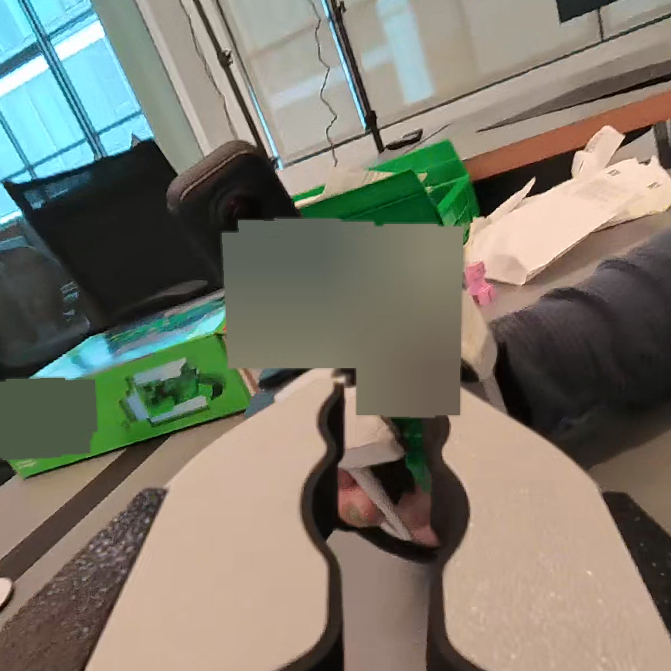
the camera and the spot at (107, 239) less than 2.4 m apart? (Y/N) Y.
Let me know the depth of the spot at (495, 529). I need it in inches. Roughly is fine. Approx. 3 in.
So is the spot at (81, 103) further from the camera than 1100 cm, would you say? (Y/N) N.
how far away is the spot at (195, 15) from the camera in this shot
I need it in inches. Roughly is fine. Approx. 176 in.
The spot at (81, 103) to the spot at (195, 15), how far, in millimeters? Approx. 1247 mm.
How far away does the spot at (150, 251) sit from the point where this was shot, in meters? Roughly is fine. Approx. 1.59 m.
